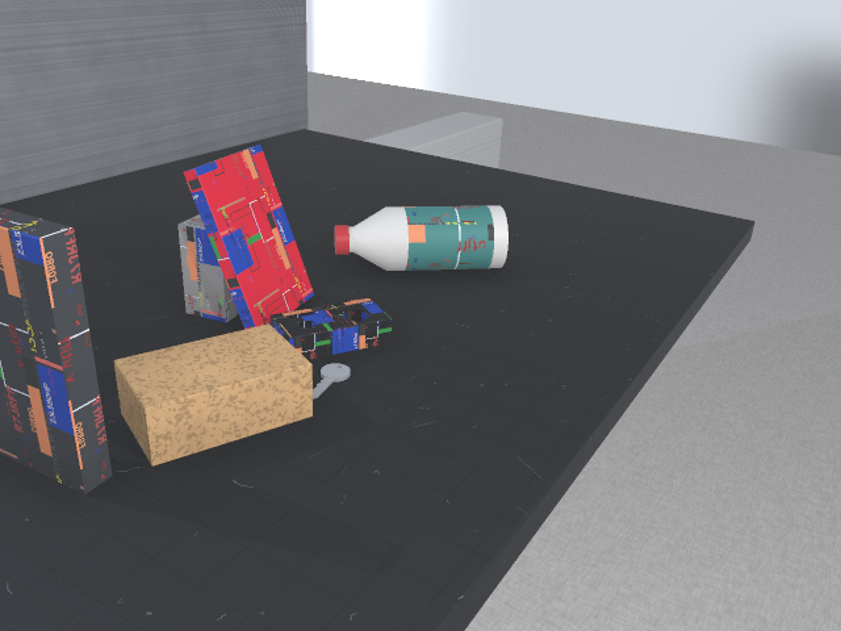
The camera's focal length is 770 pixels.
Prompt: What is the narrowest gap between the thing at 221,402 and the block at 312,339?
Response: About 2.1 cm.

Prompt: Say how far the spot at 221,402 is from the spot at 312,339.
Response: About 13.1 cm.

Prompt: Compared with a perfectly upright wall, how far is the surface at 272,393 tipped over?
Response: About 0 degrees.

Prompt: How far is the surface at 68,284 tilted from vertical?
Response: About 0 degrees.

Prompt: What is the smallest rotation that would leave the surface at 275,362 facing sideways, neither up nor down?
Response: About 90 degrees.

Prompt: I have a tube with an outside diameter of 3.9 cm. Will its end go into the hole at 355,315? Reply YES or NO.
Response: NO.

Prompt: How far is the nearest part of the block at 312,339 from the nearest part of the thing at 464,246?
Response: About 9.4 cm.

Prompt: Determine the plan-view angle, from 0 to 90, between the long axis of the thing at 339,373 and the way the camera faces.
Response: About 11 degrees.

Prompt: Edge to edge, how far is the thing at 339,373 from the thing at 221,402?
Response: About 0.8 cm.

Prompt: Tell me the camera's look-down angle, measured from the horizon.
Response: About 26 degrees.

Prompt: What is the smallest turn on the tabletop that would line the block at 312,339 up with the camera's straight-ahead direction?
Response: About 60 degrees.

